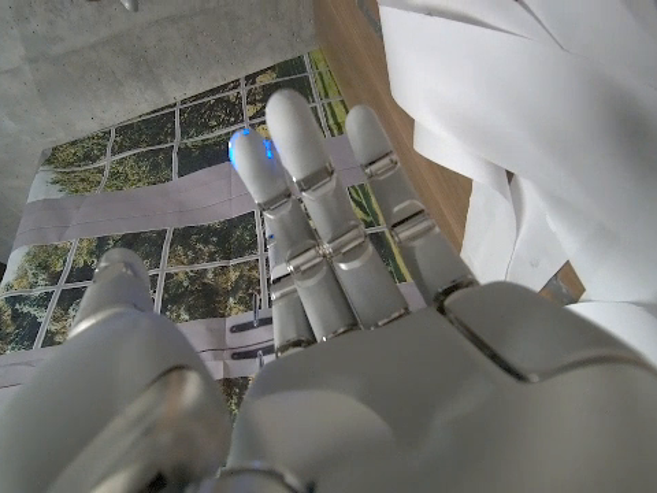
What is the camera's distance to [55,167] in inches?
30.86

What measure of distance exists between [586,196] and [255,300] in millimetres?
465

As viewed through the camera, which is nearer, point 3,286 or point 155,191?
point 3,286

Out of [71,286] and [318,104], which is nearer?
[71,286]

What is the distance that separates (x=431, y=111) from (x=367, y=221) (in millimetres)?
332

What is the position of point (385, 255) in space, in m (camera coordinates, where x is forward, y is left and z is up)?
(0.596, -0.106, -0.016)

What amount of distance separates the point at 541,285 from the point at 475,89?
167 mm

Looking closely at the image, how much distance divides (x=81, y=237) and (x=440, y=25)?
745 mm

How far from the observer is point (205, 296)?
552 mm

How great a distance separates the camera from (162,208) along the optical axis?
2.272 ft

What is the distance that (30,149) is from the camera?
0.925m

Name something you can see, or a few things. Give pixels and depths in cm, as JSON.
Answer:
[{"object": "white paper", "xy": [570, 151], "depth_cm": 22.7}]

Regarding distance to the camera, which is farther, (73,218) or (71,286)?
(73,218)

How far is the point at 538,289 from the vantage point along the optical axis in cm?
28.9

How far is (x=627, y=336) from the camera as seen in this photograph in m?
0.221

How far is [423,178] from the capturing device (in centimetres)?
46.9

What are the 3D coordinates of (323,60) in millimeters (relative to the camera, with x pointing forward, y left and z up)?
(901, 18, 495)

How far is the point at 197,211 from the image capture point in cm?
68.8
